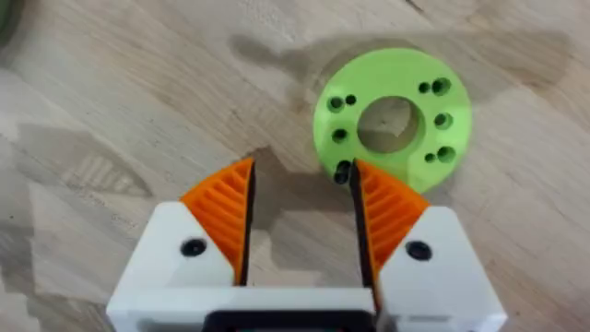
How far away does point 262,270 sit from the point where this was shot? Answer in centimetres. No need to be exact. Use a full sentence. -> The z-distance from the camera to point 262,270 is 25 cm.
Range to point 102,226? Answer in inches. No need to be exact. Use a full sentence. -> Point 102,226 appears at a camera distance of 10 in.
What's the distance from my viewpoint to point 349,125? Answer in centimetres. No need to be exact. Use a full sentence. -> The distance between the lens and point 349,125 is 19 cm.
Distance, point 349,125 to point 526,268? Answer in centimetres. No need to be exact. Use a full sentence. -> The vector from point 349,125 to point 526,268 has a length of 16 cm.
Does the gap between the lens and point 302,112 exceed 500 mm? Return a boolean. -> False
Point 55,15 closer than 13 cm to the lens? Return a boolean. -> False
